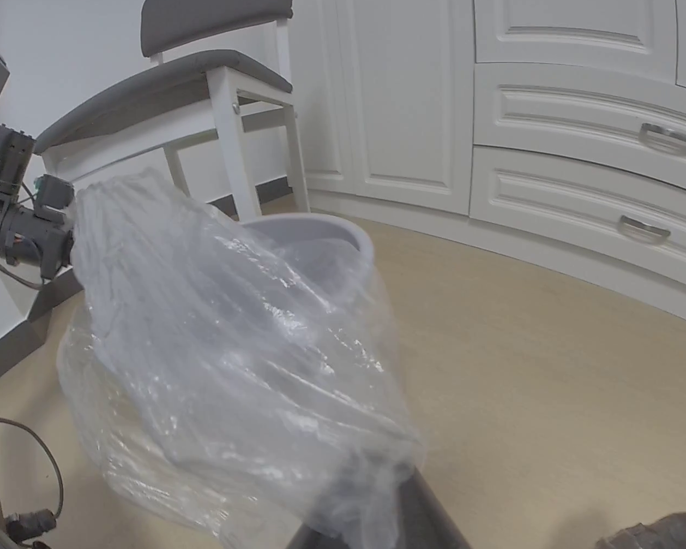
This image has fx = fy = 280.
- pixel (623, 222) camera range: 40.2 centimetres
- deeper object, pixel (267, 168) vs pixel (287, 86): Pixel (267, 168)
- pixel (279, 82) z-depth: 47.7 centimetres
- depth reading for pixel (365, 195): 91.3 centimetres
